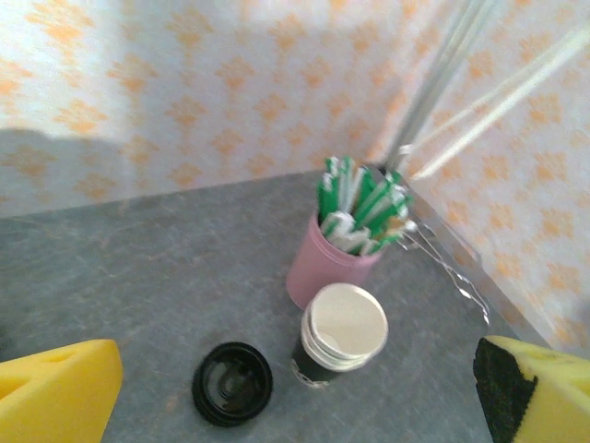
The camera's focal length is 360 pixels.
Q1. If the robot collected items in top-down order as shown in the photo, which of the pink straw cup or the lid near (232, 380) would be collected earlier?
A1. the pink straw cup

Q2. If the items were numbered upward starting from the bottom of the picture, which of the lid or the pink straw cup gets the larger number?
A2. the pink straw cup

